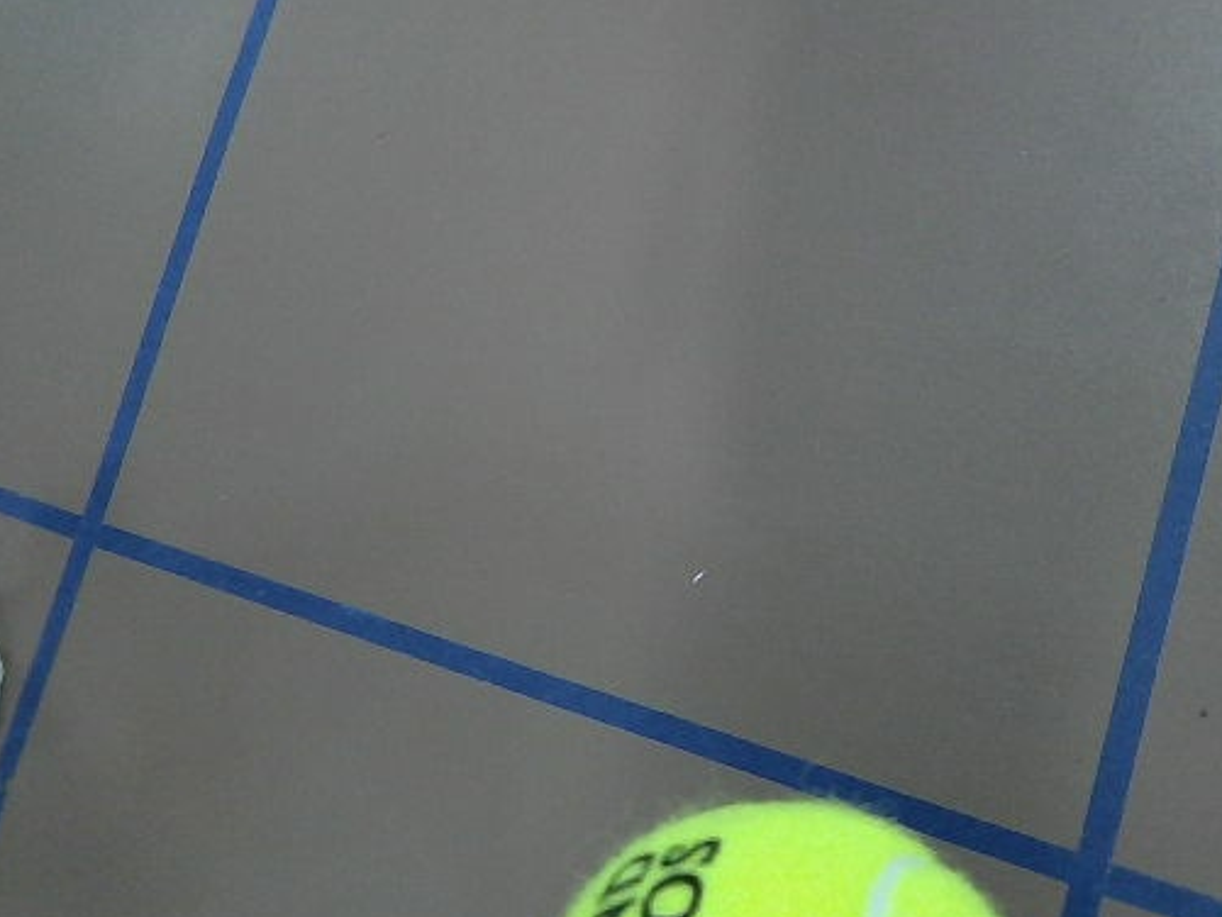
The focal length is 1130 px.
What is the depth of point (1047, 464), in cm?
37.3
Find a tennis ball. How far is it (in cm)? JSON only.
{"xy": [806, 893], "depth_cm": 12.5}
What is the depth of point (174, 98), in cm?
48.7
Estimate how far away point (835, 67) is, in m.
0.417
